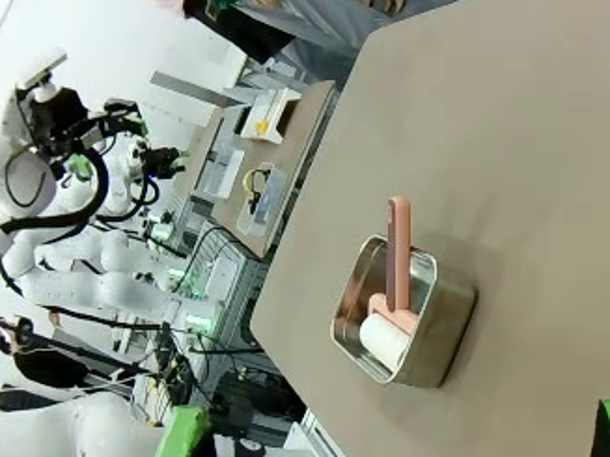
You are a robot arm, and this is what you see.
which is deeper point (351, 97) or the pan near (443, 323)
point (351, 97)
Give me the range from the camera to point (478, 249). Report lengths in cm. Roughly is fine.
63
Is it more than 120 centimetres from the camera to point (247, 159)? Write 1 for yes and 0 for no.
1
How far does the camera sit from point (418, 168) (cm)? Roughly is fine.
82
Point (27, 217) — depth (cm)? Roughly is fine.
96
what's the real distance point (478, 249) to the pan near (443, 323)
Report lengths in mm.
93
